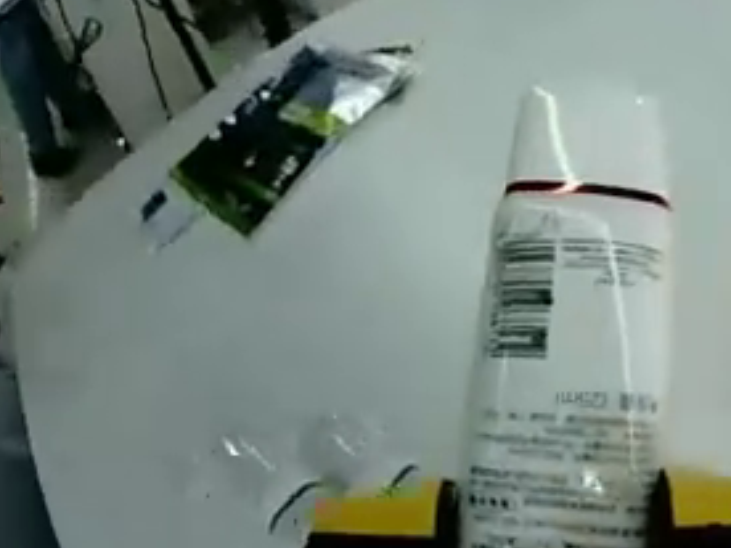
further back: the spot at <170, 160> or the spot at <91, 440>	spot at <170, 160>
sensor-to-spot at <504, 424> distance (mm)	108
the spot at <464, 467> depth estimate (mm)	111
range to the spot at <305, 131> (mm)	350
